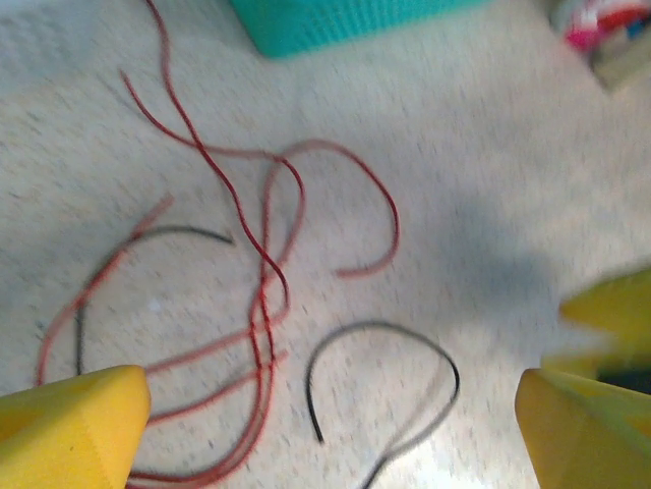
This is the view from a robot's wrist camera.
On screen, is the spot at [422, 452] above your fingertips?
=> No
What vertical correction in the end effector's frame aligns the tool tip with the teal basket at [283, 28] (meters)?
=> Up by 0.082 m
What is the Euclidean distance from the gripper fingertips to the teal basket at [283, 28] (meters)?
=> About 0.269 m
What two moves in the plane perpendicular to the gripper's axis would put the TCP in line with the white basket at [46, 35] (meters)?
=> Left by 0.190 m and up by 0.078 m
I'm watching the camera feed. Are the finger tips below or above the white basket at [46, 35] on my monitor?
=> Below
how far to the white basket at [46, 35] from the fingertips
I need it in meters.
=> About 0.302 m
